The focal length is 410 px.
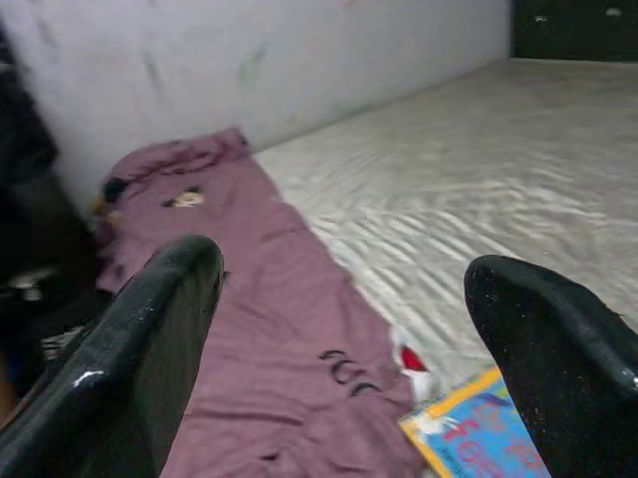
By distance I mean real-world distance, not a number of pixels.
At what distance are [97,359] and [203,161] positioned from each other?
128.7cm

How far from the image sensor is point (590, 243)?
2.243ft

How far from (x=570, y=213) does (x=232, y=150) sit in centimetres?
94.5

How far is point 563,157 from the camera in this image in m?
0.928

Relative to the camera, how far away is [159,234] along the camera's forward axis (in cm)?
99.5

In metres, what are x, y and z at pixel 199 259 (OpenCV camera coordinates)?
(-0.026, 0.004, 0.088)

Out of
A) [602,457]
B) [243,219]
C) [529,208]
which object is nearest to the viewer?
[602,457]

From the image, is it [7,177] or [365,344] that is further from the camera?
[7,177]

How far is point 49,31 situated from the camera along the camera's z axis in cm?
108.7

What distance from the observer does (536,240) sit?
716 millimetres

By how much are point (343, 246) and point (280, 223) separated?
17.2cm

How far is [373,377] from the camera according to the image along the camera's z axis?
0.531 meters

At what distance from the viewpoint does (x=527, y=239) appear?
723 mm

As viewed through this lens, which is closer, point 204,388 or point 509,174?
point 204,388

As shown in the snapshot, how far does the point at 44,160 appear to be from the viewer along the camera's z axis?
93.8cm

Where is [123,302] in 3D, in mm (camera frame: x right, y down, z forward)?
(-33, 10, 67)

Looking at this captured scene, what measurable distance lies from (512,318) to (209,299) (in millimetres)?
67

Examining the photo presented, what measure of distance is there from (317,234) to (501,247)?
0.369m

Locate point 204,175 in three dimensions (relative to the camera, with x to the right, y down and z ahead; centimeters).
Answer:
(-35.6, -19.6, 123.0)

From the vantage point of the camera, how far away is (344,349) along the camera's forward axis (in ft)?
1.919

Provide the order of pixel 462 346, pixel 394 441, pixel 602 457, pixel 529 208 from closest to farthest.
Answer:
pixel 602 457 < pixel 394 441 < pixel 462 346 < pixel 529 208

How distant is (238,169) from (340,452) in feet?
3.101

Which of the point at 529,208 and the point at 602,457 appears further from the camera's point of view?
the point at 529,208
